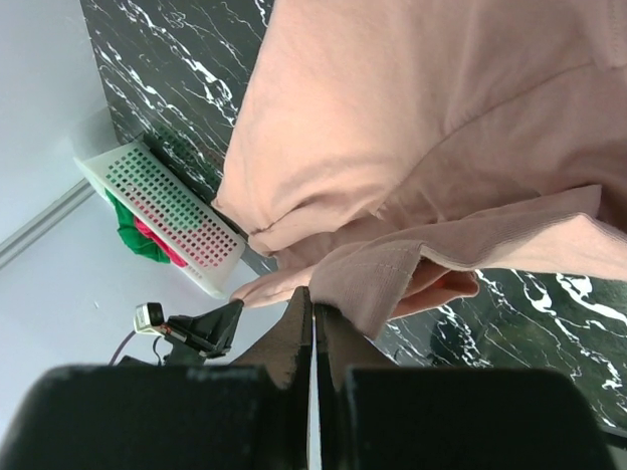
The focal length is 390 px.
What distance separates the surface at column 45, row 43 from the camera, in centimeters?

About 46.9cm

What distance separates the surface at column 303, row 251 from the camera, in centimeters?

About 54.3cm

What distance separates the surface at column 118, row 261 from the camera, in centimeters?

About 85.9cm

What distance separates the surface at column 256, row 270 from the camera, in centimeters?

About 88.4cm

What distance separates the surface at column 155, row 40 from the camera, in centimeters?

About 40.5cm

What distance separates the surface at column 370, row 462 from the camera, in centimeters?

About 3.0cm

